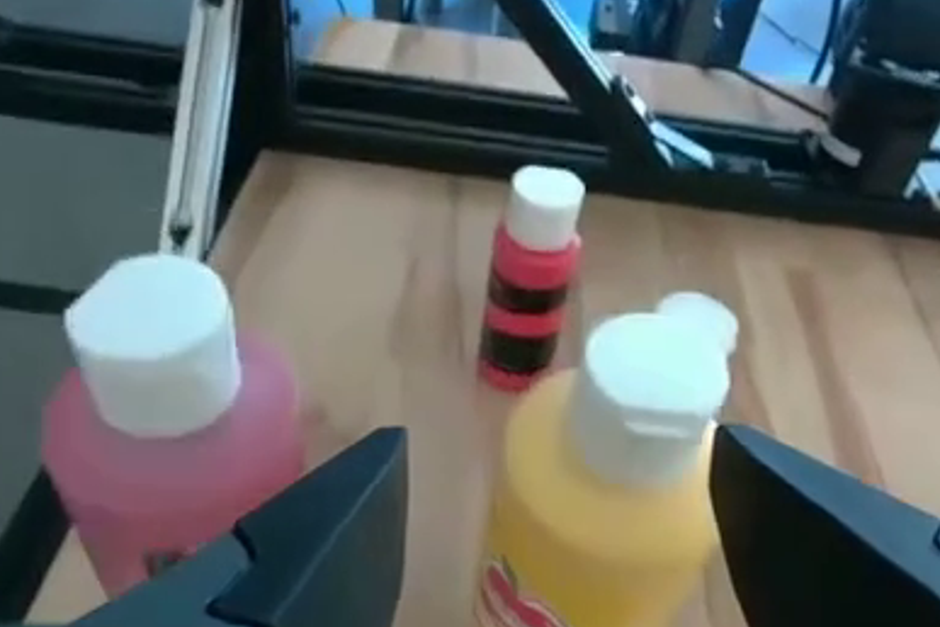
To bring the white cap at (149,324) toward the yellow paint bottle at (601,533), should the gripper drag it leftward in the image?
No
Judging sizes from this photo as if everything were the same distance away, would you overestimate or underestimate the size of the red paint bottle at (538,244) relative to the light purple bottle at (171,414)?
Underestimate
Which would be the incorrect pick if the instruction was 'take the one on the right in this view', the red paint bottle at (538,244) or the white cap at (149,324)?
The white cap
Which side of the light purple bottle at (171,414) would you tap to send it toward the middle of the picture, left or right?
Left
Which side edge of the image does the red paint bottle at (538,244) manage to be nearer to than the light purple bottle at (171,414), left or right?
Right
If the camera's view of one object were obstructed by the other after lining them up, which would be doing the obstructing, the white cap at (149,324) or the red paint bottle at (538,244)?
The white cap
